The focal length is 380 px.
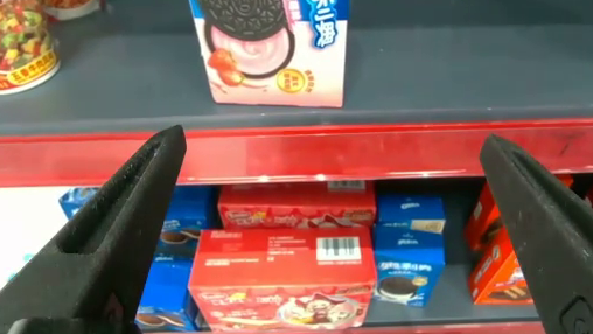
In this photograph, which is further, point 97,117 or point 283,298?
point 283,298

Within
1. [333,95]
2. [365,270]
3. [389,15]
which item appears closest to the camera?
[333,95]

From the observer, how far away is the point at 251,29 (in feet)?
0.721

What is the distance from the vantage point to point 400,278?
1.730ft

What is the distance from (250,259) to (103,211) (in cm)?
40.8

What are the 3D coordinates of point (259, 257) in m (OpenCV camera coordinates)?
(-0.046, 0.114, 0.483)

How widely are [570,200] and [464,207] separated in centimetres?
63.3

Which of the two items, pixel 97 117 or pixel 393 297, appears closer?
pixel 97 117

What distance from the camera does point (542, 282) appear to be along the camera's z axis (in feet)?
0.296

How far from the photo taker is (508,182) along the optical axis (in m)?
0.104

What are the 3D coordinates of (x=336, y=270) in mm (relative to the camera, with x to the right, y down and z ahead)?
(50, 127, 469)

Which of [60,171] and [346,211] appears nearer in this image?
[60,171]

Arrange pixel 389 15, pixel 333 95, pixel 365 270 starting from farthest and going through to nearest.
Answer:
pixel 365 270, pixel 389 15, pixel 333 95

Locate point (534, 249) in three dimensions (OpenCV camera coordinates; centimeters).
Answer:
(5.9, 2.0, 9.3)

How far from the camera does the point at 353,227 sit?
1.664 feet

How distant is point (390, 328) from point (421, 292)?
0.242ft

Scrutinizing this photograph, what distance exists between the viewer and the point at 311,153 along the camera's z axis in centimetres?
24.8

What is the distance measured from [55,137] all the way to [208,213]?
293mm

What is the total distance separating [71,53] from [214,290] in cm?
30.0

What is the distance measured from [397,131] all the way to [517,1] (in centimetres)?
25.5

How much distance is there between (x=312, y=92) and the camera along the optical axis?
0.818 ft

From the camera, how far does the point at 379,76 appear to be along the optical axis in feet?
0.960

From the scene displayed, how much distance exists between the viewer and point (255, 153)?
24.9 cm
